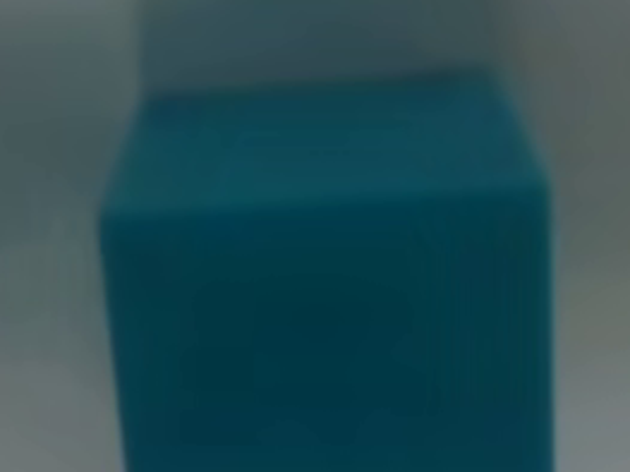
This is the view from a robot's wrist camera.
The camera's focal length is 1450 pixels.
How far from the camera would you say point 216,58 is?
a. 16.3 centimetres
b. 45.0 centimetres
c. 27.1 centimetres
a
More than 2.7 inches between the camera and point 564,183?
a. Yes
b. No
a
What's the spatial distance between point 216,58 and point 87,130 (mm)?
17 millimetres
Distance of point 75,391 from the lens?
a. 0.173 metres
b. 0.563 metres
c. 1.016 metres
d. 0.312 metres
a
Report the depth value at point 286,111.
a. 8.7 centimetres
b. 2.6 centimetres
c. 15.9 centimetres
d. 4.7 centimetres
c
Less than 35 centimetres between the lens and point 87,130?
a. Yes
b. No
a
